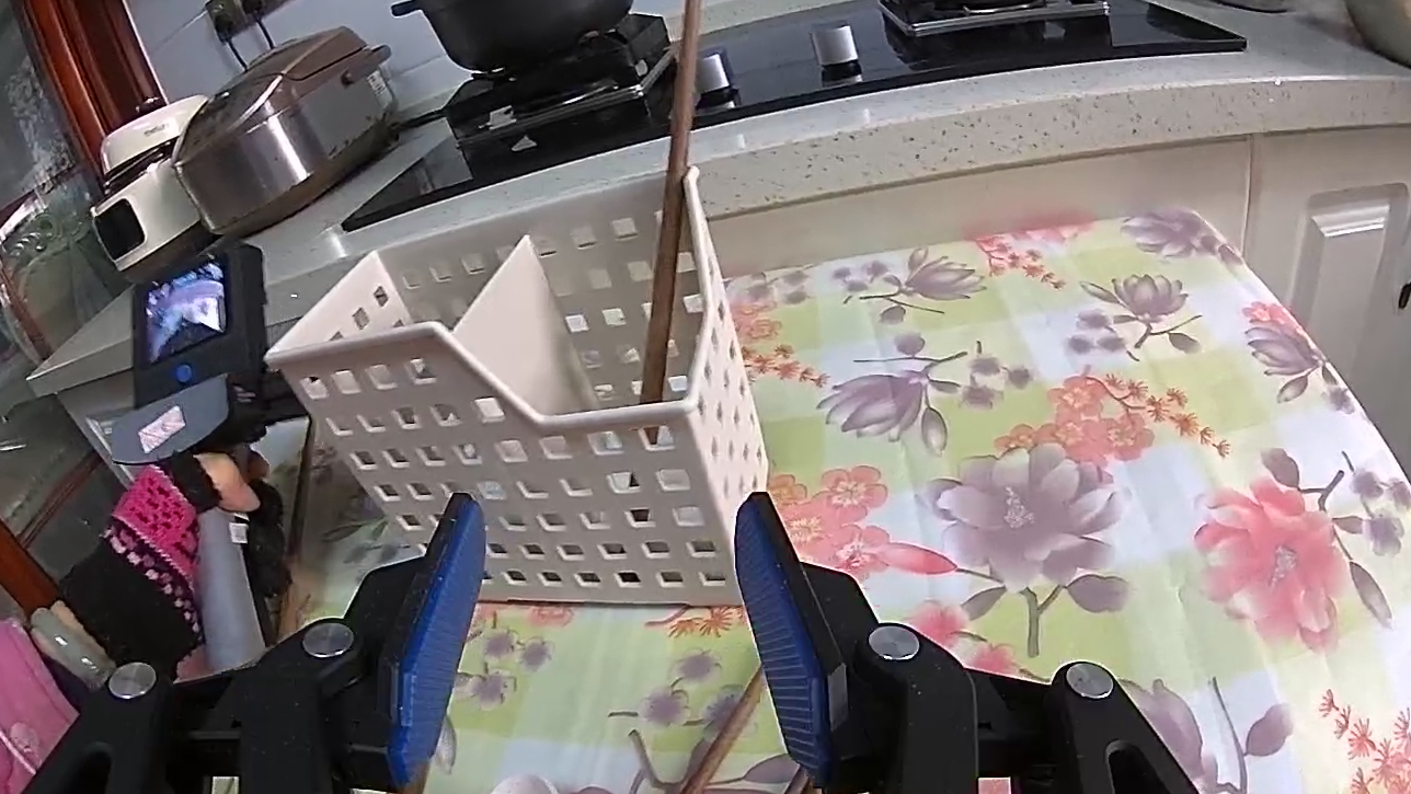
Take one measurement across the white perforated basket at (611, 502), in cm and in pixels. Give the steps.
True span ≈ 15.8 cm
Opposite edges: (472, 226), (566, 600)
Span in the image = √((566 − 472)² + (600 − 226)²) = 386 px
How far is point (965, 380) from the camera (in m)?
0.303
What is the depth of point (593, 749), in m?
0.215
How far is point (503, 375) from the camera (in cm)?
23.2
